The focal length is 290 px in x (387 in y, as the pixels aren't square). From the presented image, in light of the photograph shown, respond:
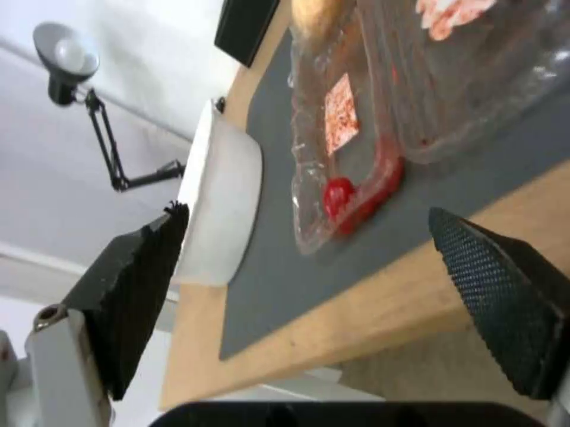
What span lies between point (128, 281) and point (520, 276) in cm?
10.9

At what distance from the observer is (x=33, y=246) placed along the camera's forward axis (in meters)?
0.953

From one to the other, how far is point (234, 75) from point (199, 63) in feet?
0.347

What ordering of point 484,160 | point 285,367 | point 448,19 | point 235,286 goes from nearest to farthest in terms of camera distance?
point 484,160 < point 448,19 < point 285,367 < point 235,286

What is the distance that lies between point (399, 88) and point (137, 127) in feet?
3.248

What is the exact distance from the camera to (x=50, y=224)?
3.303 ft

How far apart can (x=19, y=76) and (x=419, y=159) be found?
117.6 centimetres

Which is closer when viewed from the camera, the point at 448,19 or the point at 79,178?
the point at 448,19

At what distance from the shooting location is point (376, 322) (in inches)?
7.67

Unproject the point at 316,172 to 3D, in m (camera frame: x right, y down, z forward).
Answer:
(0.030, -0.026, 0.271)

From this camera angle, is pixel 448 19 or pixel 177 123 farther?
pixel 177 123

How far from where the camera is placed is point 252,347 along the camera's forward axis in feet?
1.165

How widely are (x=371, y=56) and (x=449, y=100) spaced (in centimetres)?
7.4

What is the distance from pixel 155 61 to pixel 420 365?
1.171 meters

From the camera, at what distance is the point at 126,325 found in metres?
0.082

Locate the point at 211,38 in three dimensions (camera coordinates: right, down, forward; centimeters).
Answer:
(-20.8, -36.2, 81.9)

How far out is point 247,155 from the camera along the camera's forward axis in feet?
1.376

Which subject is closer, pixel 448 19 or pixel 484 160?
pixel 484 160

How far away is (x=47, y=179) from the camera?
104.9 centimetres

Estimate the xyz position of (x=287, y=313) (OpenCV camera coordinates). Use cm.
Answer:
(0.3, 8.0, 29.7)

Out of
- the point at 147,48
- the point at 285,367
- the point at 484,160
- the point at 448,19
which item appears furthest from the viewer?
the point at 147,48

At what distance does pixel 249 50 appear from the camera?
27.33 inches

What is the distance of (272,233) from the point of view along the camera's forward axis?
36.9cm
